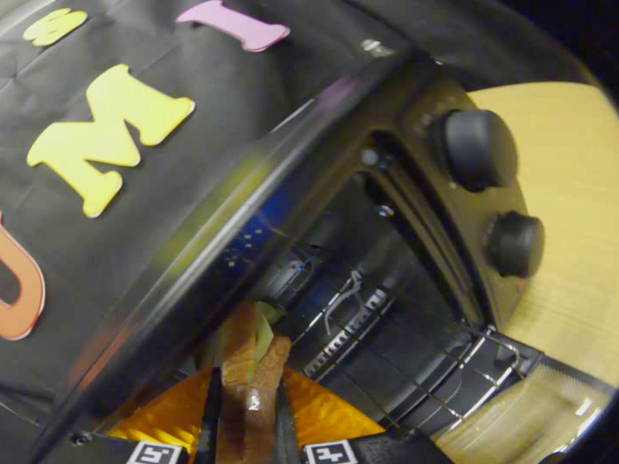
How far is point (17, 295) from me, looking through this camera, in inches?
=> 15.5 inches
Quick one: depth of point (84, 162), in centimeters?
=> 47.2 centimeters
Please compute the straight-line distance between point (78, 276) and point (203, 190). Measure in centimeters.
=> 35.8 centimeters
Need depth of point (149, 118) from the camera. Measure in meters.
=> 0.512 meters
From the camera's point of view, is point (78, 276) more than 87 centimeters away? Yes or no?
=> no
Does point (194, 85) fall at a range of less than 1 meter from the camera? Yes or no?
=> yes
